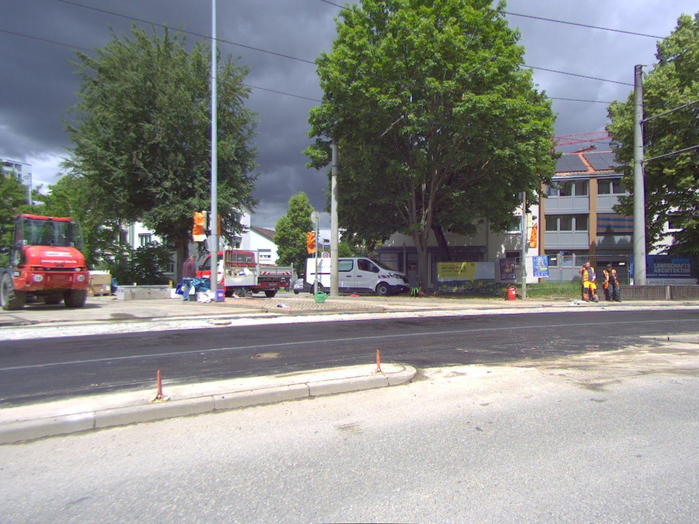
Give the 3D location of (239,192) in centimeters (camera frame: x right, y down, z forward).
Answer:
(-914, -555, 3650)

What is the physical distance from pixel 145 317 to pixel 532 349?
903 centimetres

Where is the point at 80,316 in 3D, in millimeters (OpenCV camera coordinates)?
(-6467, 1273, 10668)

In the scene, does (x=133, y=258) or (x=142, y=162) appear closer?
(x=142, y=162)

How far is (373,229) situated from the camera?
20.3 m

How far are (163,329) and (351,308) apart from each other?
5489 mm

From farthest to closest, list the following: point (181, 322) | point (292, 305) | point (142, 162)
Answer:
1. point (142, 162)
2. point (292, 305)
3. point (181, 322)

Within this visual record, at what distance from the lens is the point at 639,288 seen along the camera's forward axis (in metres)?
17.5

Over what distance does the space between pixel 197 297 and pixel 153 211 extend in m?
19.7

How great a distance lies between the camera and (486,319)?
1079 cm

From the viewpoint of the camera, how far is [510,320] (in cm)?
1054

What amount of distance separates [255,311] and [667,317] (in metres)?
11.3

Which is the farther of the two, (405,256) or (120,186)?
(405,256)

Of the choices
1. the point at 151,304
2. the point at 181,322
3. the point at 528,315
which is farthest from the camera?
the point at 151,304

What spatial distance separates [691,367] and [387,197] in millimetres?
14588

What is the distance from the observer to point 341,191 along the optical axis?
20.0 metres

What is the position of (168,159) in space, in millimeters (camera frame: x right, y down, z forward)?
(-13011, -7132, 31793)

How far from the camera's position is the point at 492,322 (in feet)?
33.7

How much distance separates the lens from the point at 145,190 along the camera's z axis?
32909 mm

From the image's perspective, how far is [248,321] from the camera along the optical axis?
10442mm

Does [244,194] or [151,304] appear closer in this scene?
[151,304]

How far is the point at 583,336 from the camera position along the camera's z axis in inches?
334

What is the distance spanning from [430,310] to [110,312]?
8.75m
